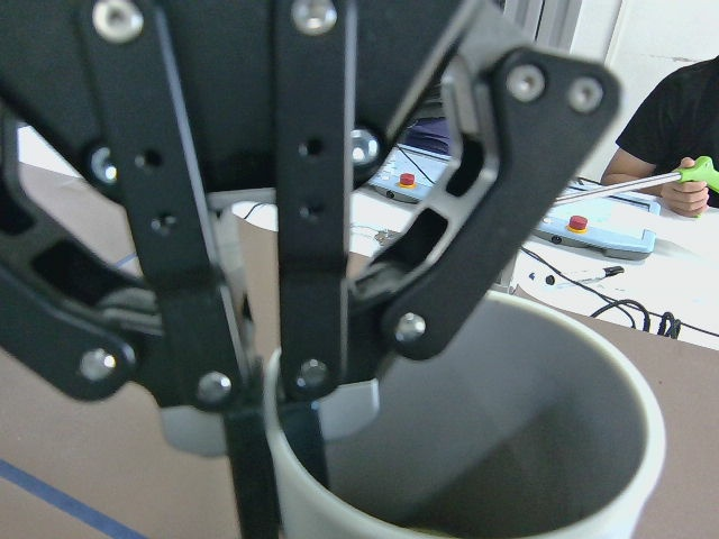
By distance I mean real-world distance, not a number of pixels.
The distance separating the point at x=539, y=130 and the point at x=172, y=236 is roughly 60 millimeters.
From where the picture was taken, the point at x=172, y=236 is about 79 millimeters away.
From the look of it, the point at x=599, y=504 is 125 millimeters from the camera.
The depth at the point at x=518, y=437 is 159 millimeters.
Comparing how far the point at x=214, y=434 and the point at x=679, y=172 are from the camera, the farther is the point at x=679, y=172.
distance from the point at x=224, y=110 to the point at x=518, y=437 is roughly 132 millimeters
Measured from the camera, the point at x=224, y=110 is 75 millimeters away.
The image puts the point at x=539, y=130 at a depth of 84 millimeters.
